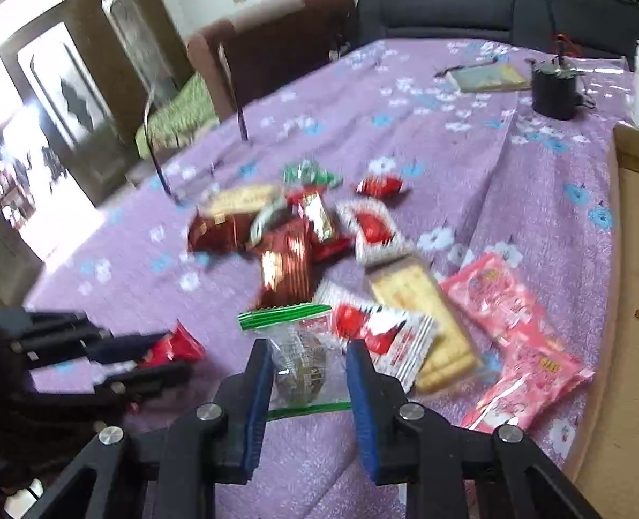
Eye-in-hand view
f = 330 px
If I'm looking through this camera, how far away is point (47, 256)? 99.8 in.
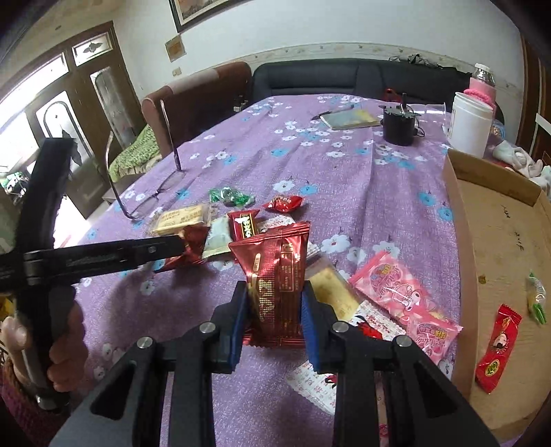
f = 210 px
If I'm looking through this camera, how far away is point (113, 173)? 73.2 in.
